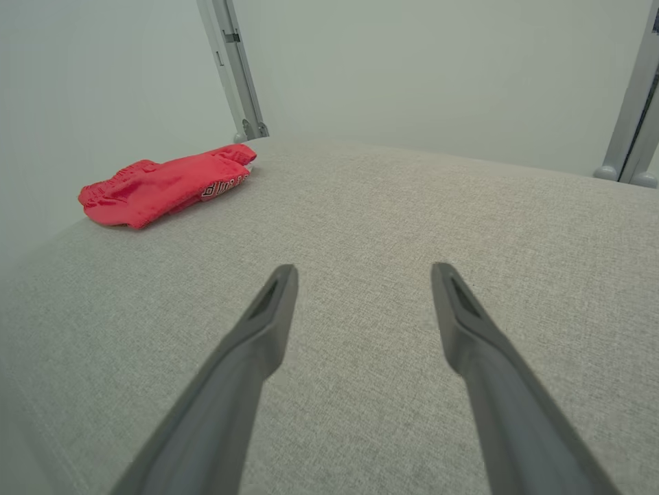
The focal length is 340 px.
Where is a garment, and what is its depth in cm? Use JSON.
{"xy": [152, 190], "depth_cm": 39.5}
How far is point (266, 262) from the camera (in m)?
0.302
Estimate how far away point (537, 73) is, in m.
0.628
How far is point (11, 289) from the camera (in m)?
0.353
